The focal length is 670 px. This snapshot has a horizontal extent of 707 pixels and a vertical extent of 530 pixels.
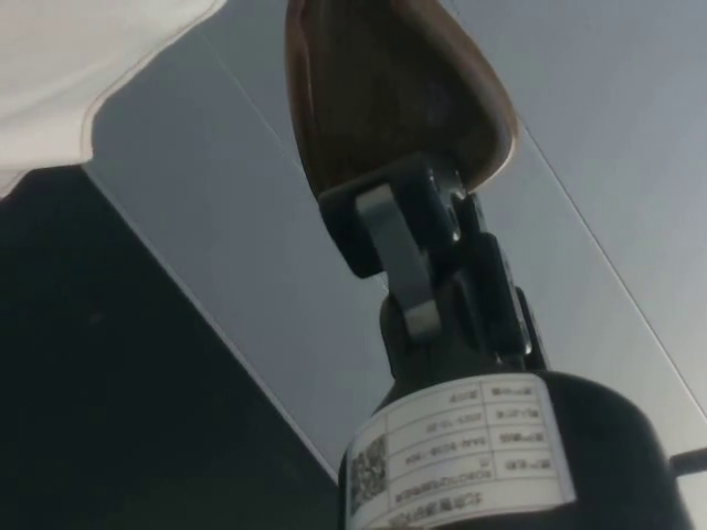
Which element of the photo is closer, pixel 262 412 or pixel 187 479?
pixel 187 479

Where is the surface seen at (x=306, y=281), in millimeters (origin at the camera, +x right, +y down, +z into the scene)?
(-110, 9, 1495)

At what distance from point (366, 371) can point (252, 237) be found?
0.409 m

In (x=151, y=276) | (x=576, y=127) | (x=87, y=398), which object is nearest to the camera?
(x=576, y=127)

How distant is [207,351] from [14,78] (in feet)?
3.929

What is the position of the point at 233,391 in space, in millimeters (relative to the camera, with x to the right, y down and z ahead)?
(-293, 276, 1616)

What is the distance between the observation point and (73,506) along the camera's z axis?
1312mm

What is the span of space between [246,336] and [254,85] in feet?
1.948

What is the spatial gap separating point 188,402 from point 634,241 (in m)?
1.011

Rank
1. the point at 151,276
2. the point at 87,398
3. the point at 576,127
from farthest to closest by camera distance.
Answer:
the point at 151,276
the point at 87,398
the point at 576,127

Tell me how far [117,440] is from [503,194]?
3.053 feet

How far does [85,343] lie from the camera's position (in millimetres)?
1415

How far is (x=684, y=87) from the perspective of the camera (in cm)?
118.6

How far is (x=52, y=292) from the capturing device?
4.596 feet

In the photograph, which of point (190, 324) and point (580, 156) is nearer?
point (580, 156)

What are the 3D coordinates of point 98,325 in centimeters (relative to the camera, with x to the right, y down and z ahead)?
(-54.8, 10.3, 144.2)

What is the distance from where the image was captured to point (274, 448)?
165.0 cm

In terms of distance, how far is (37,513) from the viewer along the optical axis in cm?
127.4

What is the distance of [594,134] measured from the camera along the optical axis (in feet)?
4.078

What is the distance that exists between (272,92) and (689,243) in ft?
2.818

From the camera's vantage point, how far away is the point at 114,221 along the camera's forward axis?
152.5 centimetres

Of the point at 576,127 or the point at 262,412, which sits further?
the point at 262,412

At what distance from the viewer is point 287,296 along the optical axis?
60.05 inches
